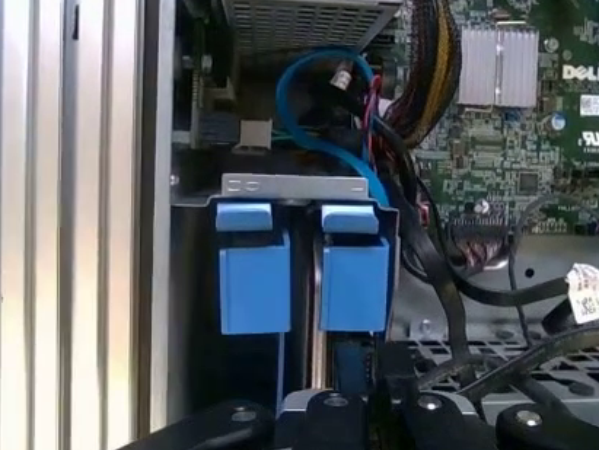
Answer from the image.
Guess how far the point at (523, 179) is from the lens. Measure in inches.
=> 12.4
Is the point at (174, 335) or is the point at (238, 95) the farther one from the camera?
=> point at (238, 95)
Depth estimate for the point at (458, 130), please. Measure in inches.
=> 12.2
